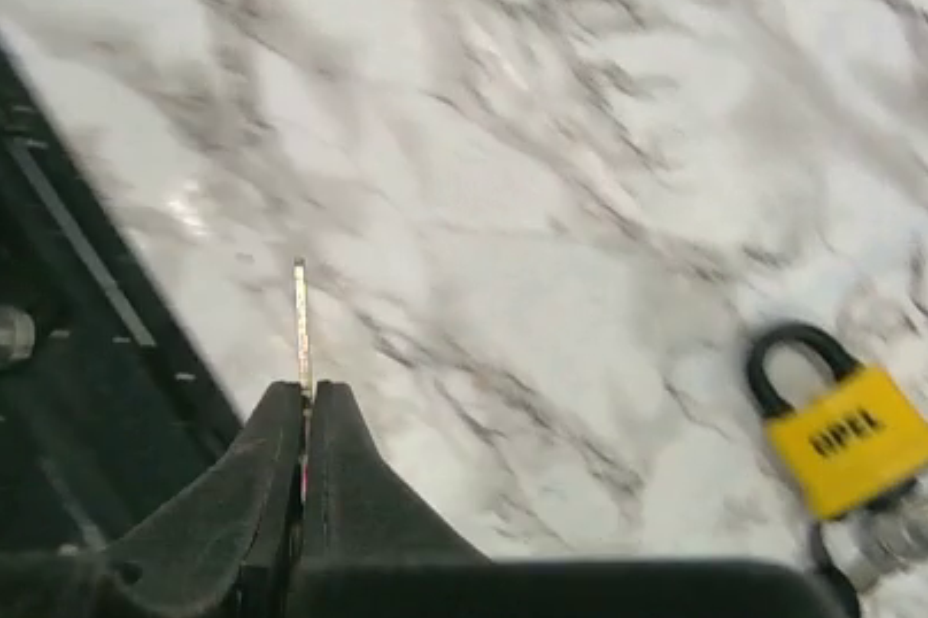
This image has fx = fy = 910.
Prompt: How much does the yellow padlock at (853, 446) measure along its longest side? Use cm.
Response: Roughly 6.3 centimetres.

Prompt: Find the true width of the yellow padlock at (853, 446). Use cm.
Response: Roughly 4.3 centimetres.

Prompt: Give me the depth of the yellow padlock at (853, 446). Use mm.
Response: Roughly 295 millimetres.

